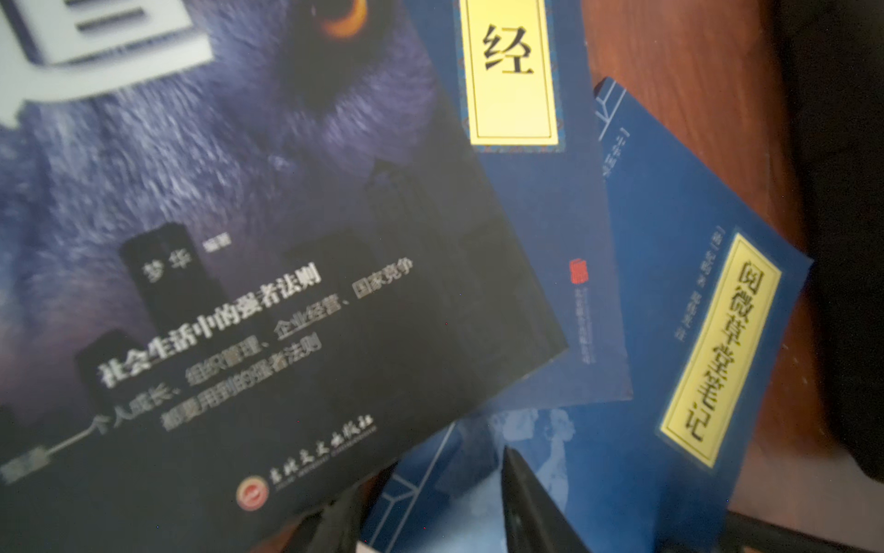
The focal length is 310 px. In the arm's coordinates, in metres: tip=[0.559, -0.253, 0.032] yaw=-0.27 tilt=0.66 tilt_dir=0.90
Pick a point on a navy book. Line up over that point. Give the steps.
Navy book: pixel (508, 50)
Where the gripper would land: (432, 452)
Error right in the image ≈ 0.025 m
Error up in the image ≈ 0.129 m
Image right, in the arm's axes = (cos(yaw), sin(yaw)) = (cos(-0.27), sin(-0.27)) = (0.964, -0.267)
Image up, in the arm's axes = (-sin(yaw), cos(yaw)) = (0.267, 0.964)
Move = error right × image right + error up × image up = 0.025 × (0.964, -0.267) + 0.129 × (0.267, 0.964) = (0.059, 0.118) m
Goal = tip + move = (0.559, -0.253) + (0.059, 0.118) = (0.618, -0.135) m
Distance to move = √(0.059² + 0.118²) = 0.132 m
Already lined up (within 0.02 m)? 0.132 ≥ 0.02, so no
